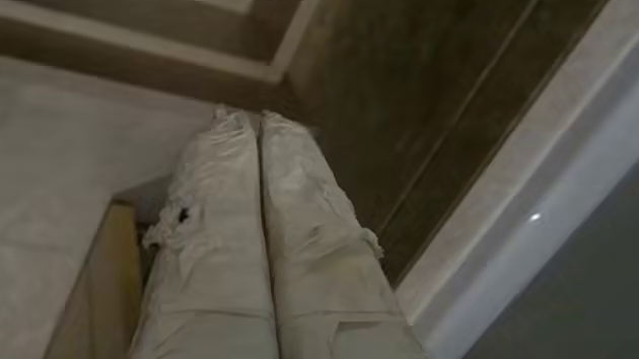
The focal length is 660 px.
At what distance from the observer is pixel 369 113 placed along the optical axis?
510 millimetres

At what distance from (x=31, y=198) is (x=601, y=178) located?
655 millimetres

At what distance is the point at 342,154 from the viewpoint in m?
0.535

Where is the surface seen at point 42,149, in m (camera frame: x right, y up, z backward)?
(-0.338, 0.036, -0.754)

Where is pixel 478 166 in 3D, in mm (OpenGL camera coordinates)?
(90, 7, -406)

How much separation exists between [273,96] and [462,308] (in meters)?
0.194

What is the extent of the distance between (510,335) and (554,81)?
18.6cm

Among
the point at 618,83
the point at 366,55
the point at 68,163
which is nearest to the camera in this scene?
the point at 618,83

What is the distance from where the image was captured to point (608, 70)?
1.218 feet

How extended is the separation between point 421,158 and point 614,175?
0.358ft

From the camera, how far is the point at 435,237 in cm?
42.9

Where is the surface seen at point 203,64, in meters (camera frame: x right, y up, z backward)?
(-0.084, 0.082, -0.462)

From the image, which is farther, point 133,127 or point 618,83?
point 133,127

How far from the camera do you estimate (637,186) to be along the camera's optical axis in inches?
16.21

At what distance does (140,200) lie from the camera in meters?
0.862

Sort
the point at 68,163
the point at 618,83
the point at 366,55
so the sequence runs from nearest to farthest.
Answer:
the point at 618,83 < the point at 366,55 < the point at 68,163

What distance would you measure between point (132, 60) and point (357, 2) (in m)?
0.208

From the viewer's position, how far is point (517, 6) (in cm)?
39.9

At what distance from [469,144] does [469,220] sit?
47mm

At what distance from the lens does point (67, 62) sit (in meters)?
0.386

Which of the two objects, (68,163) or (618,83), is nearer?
(618,83)

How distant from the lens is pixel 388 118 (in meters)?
0.488

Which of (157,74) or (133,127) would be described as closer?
(157,74)
